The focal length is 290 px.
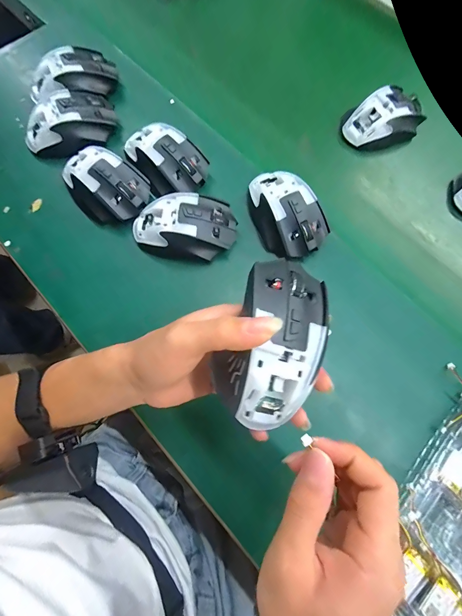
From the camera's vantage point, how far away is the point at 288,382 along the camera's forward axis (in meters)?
0.192

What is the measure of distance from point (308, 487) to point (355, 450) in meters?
0.035

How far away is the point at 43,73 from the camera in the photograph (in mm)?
388

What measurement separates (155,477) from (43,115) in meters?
0.485

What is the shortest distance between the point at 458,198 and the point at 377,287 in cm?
16.0

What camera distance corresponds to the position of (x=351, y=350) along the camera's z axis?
0.337 metres

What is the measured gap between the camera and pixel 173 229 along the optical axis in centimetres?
31.6

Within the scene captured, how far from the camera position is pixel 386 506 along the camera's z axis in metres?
0.153

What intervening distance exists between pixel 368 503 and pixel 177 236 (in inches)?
10.91

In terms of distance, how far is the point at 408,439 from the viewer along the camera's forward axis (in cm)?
29.4

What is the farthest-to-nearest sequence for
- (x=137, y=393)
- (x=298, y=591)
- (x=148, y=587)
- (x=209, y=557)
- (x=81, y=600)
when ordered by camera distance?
(x=209, y=557) > (x=148, y=587) > (x=81, y=600) > (x=137, y=393) > (x=298, y=591)

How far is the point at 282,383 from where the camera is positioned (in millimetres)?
191

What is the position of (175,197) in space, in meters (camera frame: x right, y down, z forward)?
(-0.061, -0.122, 0.326)

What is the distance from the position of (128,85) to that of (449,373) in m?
0.550

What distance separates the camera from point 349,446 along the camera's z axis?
6.77 inches

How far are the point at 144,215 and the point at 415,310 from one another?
34.0cm

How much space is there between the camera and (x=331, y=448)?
17.3 centimetres

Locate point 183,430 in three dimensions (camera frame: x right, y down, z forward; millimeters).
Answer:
(-51, 131, 313)

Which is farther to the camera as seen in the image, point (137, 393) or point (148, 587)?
point (148, 587)

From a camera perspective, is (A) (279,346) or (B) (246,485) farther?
(B) (246,485)

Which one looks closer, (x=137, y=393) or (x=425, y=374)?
(x=137, y=393)

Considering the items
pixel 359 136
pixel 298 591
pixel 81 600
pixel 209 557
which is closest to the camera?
pixel 298 591

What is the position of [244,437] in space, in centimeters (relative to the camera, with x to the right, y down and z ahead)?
(1.4, 13.5, 30.6)
